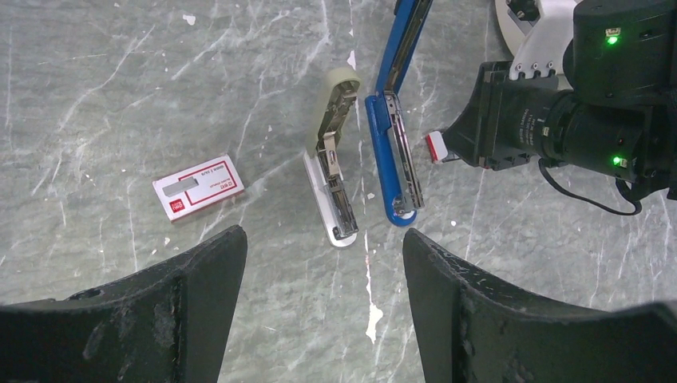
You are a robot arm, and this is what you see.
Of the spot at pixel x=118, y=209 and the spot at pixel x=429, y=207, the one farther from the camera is the spot at pixel x=429, y=207.
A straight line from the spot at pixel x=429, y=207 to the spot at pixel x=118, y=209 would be 31.7 centimeters long.
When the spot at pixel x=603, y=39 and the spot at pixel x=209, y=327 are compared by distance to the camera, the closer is the spot at pixel x=209, y=327.
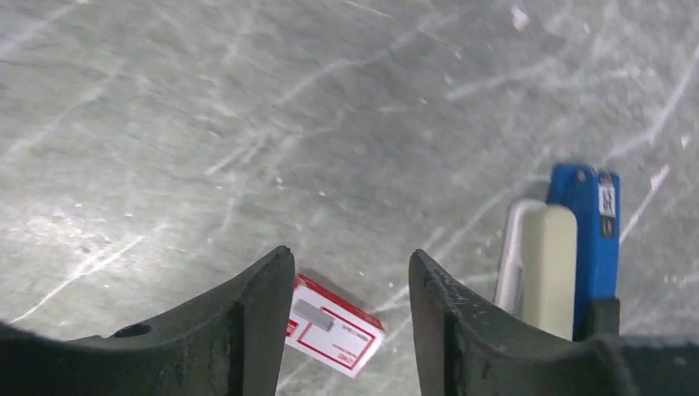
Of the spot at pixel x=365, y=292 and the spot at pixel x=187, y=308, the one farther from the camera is the spot at pixel x=365, y=292.
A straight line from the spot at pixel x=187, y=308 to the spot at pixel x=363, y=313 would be 19.4 centimeters long.
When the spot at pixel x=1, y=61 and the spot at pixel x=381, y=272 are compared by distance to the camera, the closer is the spot at pixel x=1, y=61.
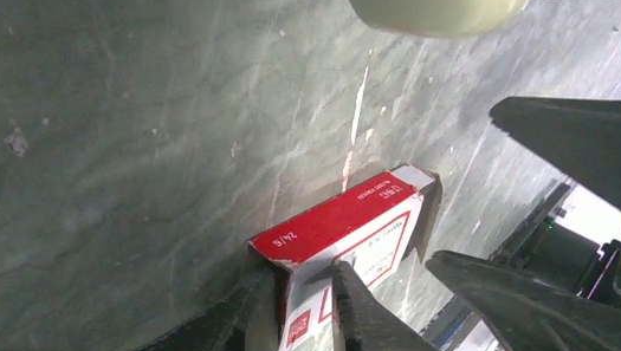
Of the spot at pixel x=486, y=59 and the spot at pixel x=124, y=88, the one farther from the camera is the spot at pixel x=486, y=59.
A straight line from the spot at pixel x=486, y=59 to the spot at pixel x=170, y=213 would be 15.8 centimeters long.
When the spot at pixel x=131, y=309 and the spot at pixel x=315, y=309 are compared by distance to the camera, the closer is the spot at pixel x=131, y=309.
